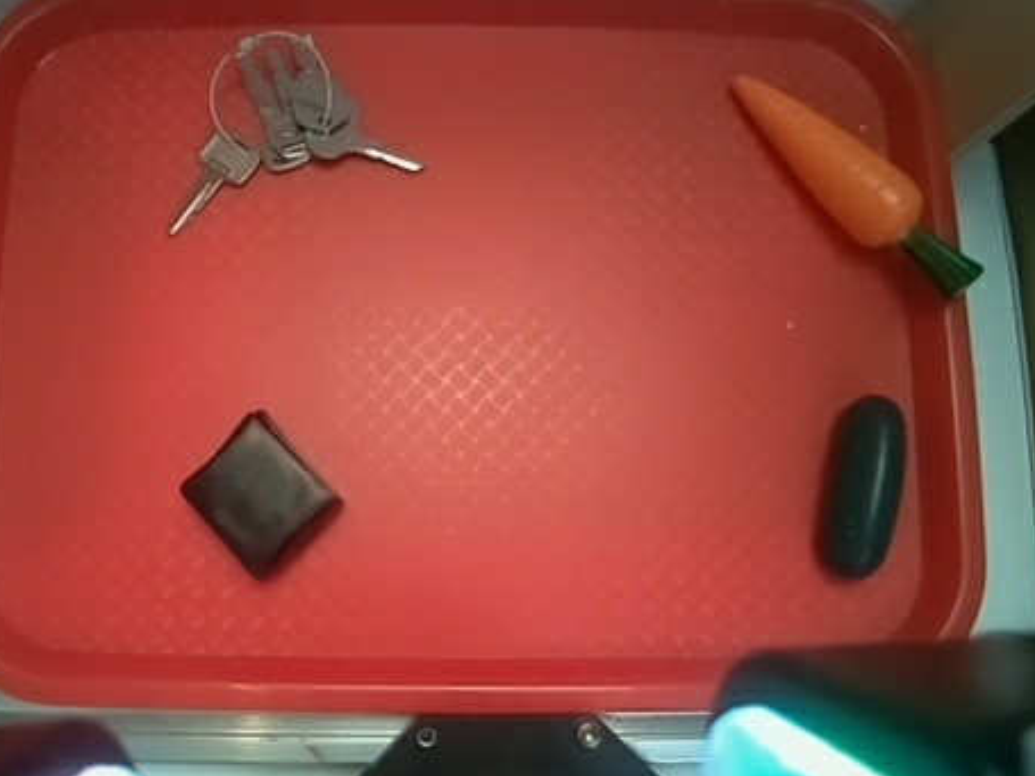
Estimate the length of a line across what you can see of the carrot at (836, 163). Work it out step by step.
Real span: about 12.3 cm
Endpoints: (751, 78), (960, 287)
Span in pixels = sqrt((960 - 751)^2 + (287 - 78)^2) = 296 px
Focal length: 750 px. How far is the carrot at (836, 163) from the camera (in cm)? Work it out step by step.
Depth = focal length * real span / span in pixels = 750 * 12.3 / 296 = 31.2 cm
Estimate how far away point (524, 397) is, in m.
0.304
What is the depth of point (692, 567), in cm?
30.0
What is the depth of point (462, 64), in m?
0.314
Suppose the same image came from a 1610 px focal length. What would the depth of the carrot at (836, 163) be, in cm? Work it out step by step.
Depth = focal length * real span / span in pixels = 1610 * 12.3 / 296 = 66.9 cm
